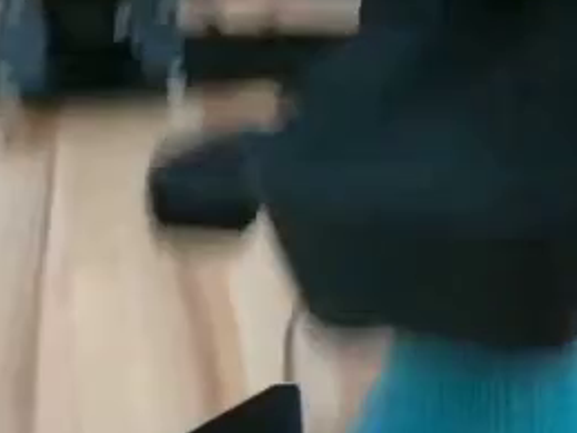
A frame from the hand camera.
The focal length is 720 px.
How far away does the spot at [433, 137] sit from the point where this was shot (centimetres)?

10.8

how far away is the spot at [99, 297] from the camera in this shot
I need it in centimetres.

40.5

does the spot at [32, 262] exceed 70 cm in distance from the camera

no

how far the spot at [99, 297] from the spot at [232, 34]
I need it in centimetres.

28.2

